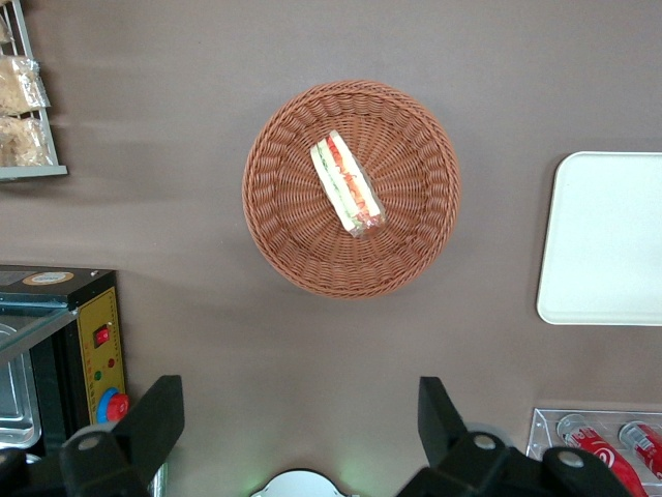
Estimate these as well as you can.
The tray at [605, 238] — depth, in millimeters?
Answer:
Maybe 605 mm.
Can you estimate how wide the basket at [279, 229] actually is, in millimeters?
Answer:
Maybe 292 mm.
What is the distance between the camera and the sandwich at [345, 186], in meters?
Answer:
Roughly 0.494 m from the viewpoint.
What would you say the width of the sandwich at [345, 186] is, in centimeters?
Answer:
Looks like 5.4 cm.
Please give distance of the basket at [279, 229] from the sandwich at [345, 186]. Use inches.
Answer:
Roughly 5.6 in in a straight line.
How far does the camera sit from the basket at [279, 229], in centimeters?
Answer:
Around 58.9 cm.
